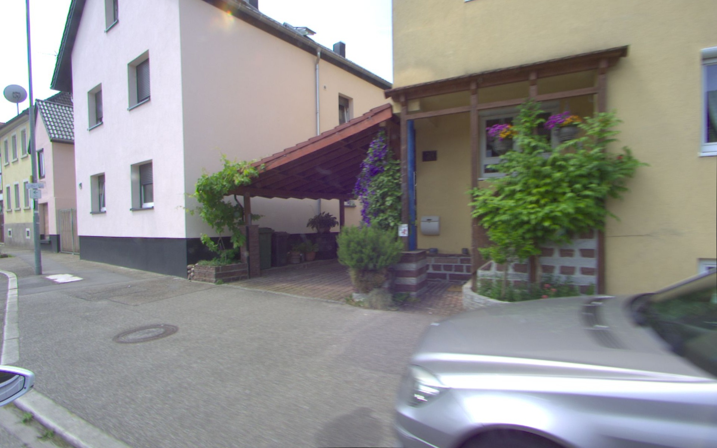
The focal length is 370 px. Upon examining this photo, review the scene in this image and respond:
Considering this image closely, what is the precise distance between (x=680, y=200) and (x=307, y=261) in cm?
864

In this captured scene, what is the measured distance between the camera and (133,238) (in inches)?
431

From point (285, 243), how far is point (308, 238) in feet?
6.41

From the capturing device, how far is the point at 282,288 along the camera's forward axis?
25.1 feet

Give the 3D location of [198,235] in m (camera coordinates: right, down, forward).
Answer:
(-3.98, 0.11, 9.09)

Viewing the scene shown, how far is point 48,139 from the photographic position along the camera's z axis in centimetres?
1793

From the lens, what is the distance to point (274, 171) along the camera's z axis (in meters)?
8.47

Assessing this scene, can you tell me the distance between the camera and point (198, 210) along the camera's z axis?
9.08 m

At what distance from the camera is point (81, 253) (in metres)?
16.0

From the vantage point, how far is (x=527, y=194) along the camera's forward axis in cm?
531

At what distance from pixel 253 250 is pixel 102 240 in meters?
7.07

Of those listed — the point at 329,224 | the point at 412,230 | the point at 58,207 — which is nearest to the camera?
the point at 412,230

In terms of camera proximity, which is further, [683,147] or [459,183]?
[459,183]

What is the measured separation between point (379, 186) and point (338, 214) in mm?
6629

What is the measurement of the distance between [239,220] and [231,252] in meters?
1.04

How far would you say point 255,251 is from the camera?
9105mm

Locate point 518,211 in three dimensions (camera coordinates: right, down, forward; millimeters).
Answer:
(2290, -265, 5251)

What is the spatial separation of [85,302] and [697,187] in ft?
32.4

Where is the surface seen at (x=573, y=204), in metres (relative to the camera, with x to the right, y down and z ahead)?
(2.80, -0.33, 4.79)

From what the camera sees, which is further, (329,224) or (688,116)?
(329,224)

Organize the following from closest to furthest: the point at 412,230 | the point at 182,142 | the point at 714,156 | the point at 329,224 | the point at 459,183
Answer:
the point at 714,156
the point at 412,230
the point at 459,183
the point at 182,142
the point at 329,224

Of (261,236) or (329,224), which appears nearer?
(261,236)

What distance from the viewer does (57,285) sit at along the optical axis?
28.1 feet
